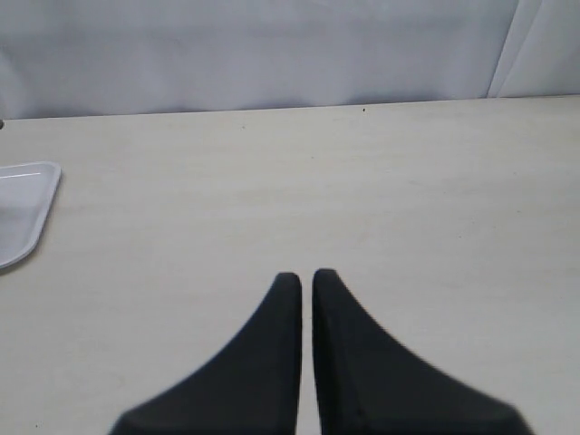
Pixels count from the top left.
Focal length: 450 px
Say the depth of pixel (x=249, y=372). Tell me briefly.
Pixel (x=249, y=372) sits about 6.9 cm away.
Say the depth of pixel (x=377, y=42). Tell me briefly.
Pixel (x=377, y=42) sits about 66.4 cm away.
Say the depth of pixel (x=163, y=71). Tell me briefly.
Pixel (x=163, y=71) sits about 66.7 cm away.
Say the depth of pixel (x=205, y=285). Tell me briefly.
Pixel (x=205, y=285) sits about 38.4 cm away.
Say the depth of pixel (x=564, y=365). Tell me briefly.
Pixel (x=564, y=365) sits about 31.5 cm away.
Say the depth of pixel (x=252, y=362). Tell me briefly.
Pixel (x=252, y=362) sits about 7.3 cm away.
